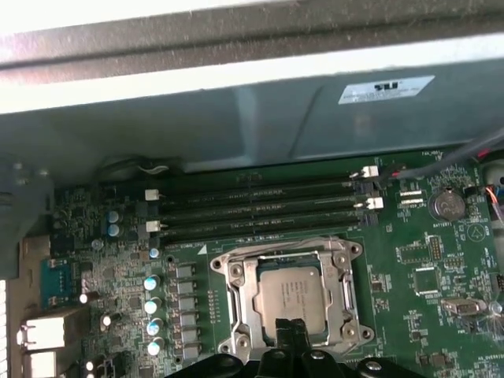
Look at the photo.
[INFO] object width the coin battery: 0.022 m
[INFO] distance from the coin battery at pixel (446, 207) to the cpu cover at pixel (239, 293): 0.150 m
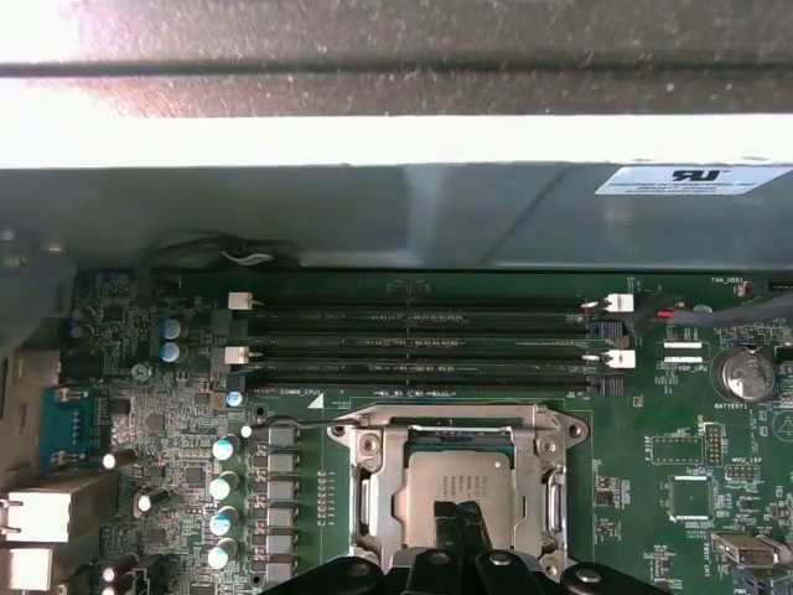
[INFO] distance from the cpu cover at pixel (372, 497) to the green motherboard at pixel (695, 459): 0.129 m
